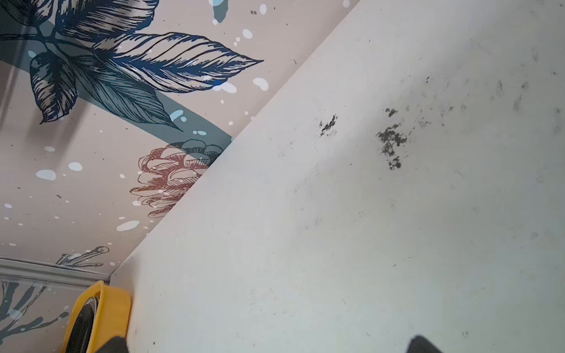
Could you estimate how far the surface at (290, 140) is from the camera? Tell me briefly. Answer: Depth: 40.2 centimetres.
Tell me: the surface at (534, 131) or the surface at (282, 112), which is nearer the camera? Tell me briefly. Answer: the surface at (534, 131)
Could you figure out which of the surface at (314, 305) and the surface at (253, 55) is farther away? Tell me briefly. Answer: The surface at (253, 55) is further away.
The surface at (513, 126) vs the surface at (408, 3), which is nearer the lens? Tell me briefly. Answer: Going with the surface at (513, 126).
Let me check the distance from the surface at (314, 305) to the surface at (253, 55). Tell me briefly. Answer: Roughly 35.0 centimetres.
Straight-line distance, the surface at (534, 131) to the surface at (408, 3)? Tell me briefly. Answer: About 19.9 centimetres.
need distance the surface at (513, 126) to the surface at (282, 112)
Tell me briefly. Answer: Around 28.7 centimetres, point to point.
